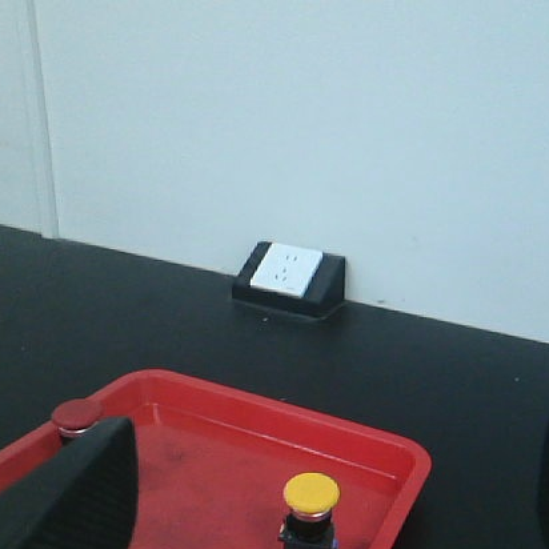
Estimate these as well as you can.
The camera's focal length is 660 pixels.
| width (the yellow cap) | 0.04 metres |
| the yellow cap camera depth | 0.45 metres |
